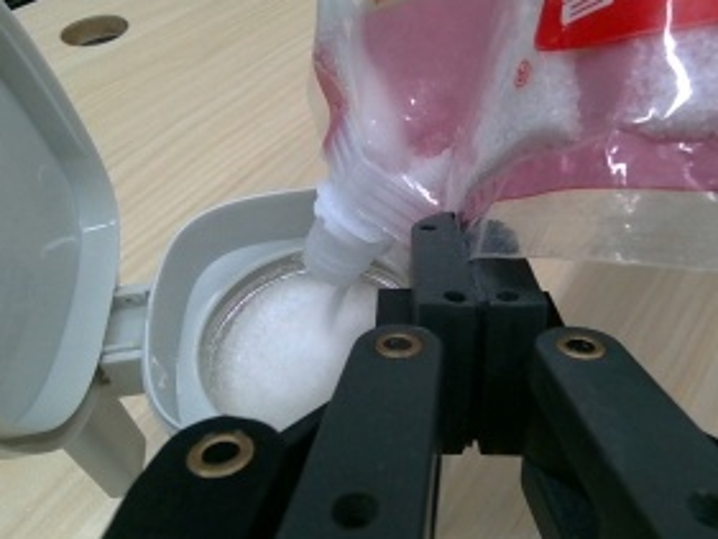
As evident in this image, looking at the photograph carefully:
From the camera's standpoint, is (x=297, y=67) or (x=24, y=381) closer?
(x=24, y=381)

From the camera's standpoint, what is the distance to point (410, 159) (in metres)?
0.136

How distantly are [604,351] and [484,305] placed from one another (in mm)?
20

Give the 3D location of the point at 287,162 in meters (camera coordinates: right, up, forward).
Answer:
(-0.041, 0.063, 0.328)

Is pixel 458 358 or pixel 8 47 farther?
pixel 8 47

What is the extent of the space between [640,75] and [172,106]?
346 mm

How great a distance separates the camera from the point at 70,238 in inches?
5.49

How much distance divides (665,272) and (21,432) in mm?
261

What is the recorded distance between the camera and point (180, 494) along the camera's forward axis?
5.8cm

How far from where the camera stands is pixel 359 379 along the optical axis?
7.1 centimetres

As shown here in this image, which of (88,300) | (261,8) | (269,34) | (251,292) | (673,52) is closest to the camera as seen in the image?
(673,52)

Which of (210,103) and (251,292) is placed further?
(210,103)

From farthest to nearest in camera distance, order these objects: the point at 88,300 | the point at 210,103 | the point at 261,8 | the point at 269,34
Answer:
1. the point at 261,8
2. the point at 269,34
3. the point at 210,103
4. the point at 88,300

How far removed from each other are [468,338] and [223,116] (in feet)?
1.027

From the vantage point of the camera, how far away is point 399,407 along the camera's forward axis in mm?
65

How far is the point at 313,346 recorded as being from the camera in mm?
148

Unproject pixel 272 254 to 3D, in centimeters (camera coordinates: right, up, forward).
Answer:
(-2.4, 0.4, 16.2)

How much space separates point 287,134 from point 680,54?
0.957 ft

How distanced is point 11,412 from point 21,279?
1.10 inches

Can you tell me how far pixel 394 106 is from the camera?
13.3 centimetres

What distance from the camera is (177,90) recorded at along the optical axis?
15.10 inches

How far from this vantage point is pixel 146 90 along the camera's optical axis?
0.386 meters

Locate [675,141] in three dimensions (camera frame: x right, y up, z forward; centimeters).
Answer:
(4.4, 1.8, 7.3)
